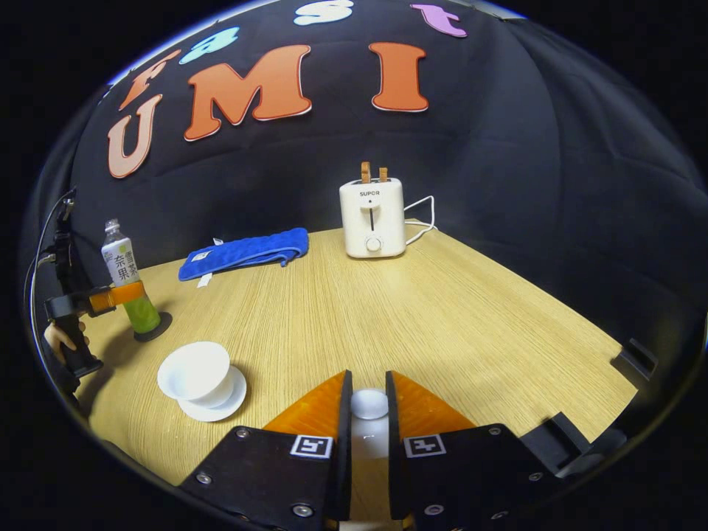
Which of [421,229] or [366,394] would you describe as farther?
[421,229]

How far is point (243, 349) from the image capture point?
10.06 inches

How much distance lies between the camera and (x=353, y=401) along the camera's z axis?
0.359ft

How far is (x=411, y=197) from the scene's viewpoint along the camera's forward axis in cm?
77.1

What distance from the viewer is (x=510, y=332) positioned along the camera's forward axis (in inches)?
8.86

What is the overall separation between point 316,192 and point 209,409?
26.86 inches

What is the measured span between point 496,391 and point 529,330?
0.116 m

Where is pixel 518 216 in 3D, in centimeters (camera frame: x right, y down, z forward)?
(53.8, -18.9, 62.3)

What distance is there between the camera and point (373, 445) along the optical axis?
8.0cm

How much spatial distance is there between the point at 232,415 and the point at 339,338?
161mm

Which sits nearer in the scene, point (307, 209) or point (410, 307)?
point (410, 307)

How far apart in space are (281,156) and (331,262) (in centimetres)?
40.5

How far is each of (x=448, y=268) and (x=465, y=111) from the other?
2.277 ft

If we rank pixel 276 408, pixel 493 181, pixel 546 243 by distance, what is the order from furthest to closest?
pixel 493 181
pixel 546 243
pixel 276 408

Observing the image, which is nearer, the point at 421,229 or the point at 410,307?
the point at 410,307

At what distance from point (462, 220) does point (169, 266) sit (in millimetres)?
1057

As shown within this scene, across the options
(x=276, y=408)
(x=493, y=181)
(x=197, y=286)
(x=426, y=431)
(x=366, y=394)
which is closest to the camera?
(x=426, y=431)

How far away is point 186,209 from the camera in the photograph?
0.601 m

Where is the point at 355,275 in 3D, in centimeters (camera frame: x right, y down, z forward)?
(0.3, 2.1, 44.5)

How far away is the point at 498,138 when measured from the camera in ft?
1.877

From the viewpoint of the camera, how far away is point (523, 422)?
11.1cm

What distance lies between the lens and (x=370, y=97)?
54.9 cm

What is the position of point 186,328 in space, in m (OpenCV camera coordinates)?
(-0.281, 0.116, 0.308)
